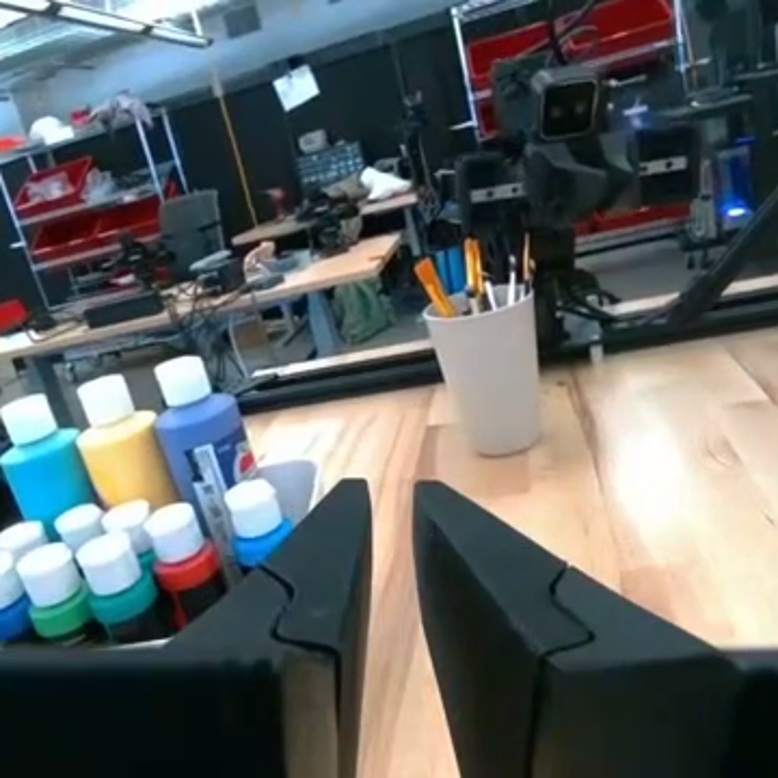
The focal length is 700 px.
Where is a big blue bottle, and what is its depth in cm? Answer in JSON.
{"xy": [44, 465], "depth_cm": 40.4}
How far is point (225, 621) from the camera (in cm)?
6.4
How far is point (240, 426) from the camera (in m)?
0.410
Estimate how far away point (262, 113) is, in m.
4.759
